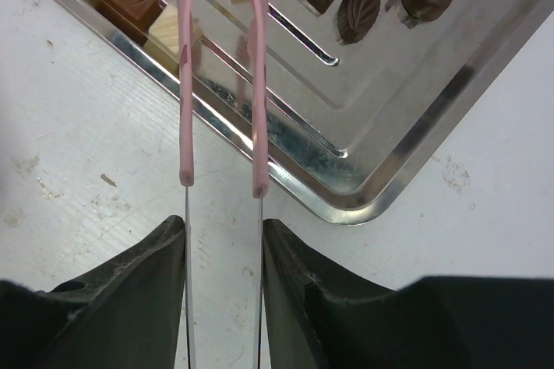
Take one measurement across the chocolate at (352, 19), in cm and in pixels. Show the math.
Actual span ≈ 2.4 cm
Opposite edges: (337, 19), (375, 19)
Span in the image = 375 − 337 = 38 px
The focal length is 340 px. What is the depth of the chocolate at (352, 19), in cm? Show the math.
Depth = focal length × actual span / span in the image = 340 × 2.4 / 38 = 21.5 cm
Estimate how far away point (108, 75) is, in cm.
22.5
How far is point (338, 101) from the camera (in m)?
0.23
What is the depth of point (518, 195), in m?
0.25
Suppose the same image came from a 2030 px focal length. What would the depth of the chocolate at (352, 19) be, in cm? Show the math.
Depth = focal length × actual span / span in the image = 2030 × 2.4 / 38 = 128.2 cm
